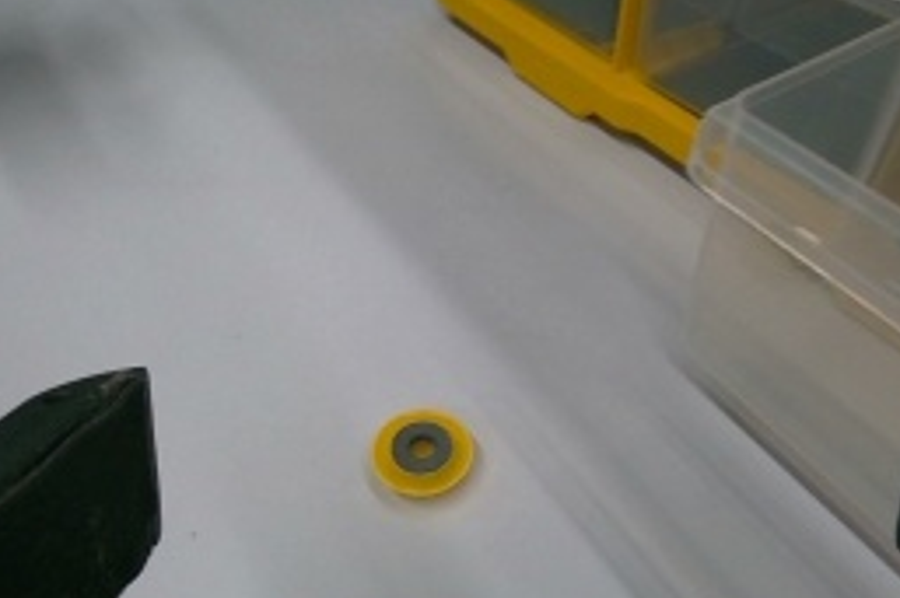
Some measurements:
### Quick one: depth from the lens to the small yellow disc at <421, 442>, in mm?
about 229 mm

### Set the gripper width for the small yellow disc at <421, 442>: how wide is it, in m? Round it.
about 0.03 m

